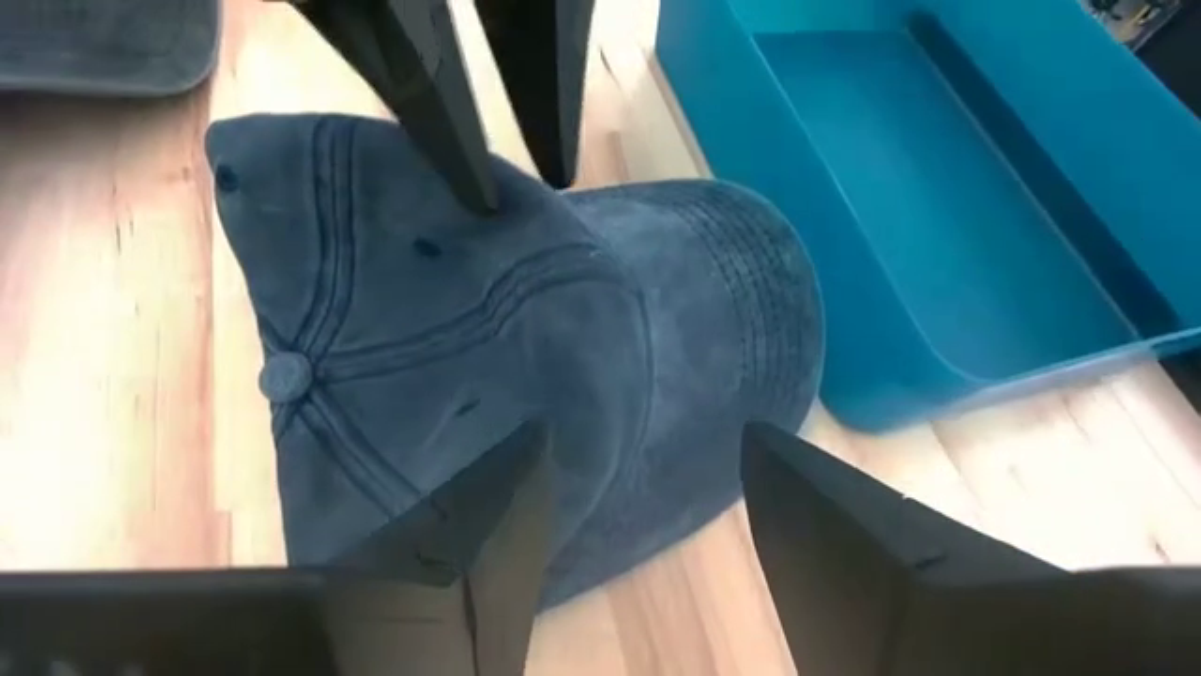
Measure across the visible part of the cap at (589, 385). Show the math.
Actual span ≈ 19.3 cm
Opposite edges: (259, 328), (799, 422)
Span in pixels = √((799 − 259)² + (422 − 328)²) = 548 px
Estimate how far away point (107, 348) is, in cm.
20.3
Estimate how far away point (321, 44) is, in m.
0.289
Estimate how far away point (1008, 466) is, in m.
0.240
